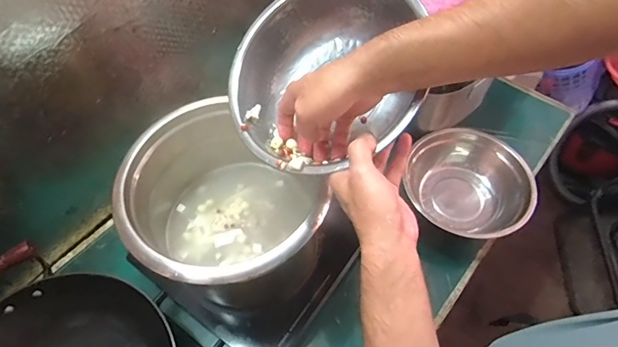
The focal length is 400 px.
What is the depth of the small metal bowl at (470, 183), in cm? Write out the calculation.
Endpoints: (403, 183), (536, 183)
Physical size: about 25.0 cm
Size in the image = 536 - 403 = 133 px
Depth = focal length * physical size / size in the image = 400 * 25.0 / 133 = 75.2 cm
